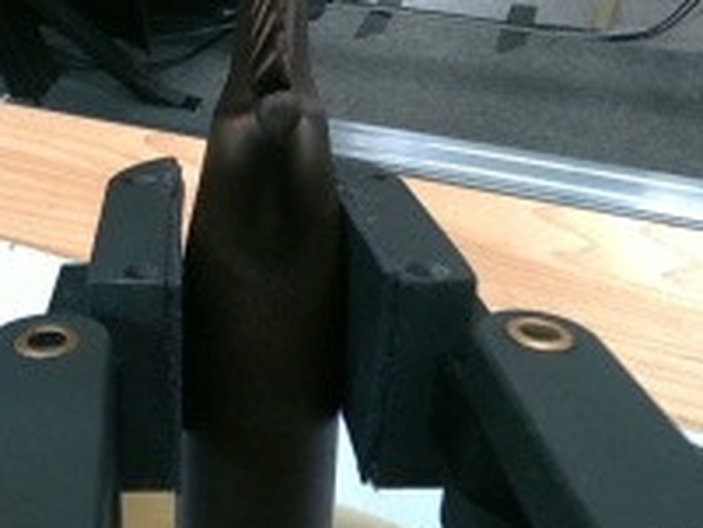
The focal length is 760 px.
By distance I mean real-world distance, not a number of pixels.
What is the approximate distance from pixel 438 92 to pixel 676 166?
387mm

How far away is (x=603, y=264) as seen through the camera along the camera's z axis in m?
0.329

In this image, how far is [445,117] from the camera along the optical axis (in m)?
1.350

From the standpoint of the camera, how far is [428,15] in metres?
1.530

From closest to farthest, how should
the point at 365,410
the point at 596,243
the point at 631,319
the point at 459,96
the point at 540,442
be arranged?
1. the point at 540,442
2. the point at 365,410
3. the point at 631,319
4. the point at 596,243
5. the point at 459,96

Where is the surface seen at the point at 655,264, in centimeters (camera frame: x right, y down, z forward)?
(11.6, 0.0, 32.8)

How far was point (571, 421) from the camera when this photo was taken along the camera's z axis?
6.8 cm

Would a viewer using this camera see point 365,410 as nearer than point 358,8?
Yes

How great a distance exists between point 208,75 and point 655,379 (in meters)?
1.256

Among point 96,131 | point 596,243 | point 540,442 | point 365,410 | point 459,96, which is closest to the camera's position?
point 540,442

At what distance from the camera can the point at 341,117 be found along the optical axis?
4.487 feet

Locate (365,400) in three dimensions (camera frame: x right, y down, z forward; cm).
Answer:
(0.1, 1.5, 8.6)

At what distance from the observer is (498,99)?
4.494 ft

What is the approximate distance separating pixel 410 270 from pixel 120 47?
1419 mm

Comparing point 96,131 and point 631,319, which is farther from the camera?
point 96,131

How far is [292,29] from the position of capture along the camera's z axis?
88 millimetres

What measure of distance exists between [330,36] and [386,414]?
150.1 cm

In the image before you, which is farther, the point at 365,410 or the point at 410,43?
the point at 410,43

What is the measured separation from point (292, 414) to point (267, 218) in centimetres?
2.3

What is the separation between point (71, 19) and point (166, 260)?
4.373 ft

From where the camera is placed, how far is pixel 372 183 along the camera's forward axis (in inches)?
4.12

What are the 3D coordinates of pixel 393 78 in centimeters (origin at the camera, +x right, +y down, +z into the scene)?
(7.1, -33.9, 141.9)

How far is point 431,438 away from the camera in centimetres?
8.6
